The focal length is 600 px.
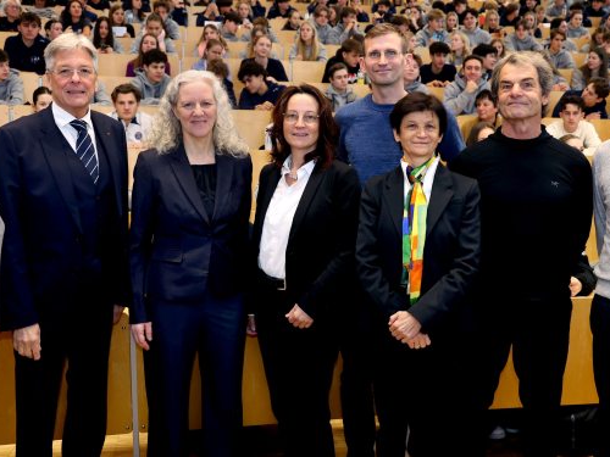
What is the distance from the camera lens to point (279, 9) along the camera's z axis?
853 centimetres

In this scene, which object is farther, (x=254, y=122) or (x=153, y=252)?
(x=254, y=122)

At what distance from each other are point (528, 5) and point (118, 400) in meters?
9.52

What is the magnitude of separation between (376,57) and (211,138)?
651 millimetres

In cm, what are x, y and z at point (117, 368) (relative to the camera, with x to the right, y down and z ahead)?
(-65, 48, 203)

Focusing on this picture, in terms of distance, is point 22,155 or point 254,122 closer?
point 22,155

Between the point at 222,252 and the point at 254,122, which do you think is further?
the point at 254,122

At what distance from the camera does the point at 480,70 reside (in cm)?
552

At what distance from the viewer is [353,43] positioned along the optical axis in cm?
626

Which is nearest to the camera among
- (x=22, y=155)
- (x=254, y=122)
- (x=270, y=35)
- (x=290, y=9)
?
(x=22, y=155)

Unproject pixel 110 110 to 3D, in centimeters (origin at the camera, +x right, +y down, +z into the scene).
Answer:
(-153, -93, 461)

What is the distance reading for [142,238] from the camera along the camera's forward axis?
1.72 metres

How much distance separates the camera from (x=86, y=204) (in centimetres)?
163

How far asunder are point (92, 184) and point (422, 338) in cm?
101

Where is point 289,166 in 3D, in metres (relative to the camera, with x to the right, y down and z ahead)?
(-0.05, -0.19, 1.84)

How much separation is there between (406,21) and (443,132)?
249 inches

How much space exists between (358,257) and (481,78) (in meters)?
4.64

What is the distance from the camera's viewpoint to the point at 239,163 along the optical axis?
1810mm

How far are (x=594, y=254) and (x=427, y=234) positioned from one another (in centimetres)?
228

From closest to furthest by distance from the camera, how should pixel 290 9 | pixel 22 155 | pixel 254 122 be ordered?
1. pixel 22 155
2. pixel 254 122
3. pixel 290 9

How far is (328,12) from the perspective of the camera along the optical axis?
7.88 meters

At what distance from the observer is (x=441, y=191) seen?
1709mm

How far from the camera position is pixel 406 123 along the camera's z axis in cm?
178
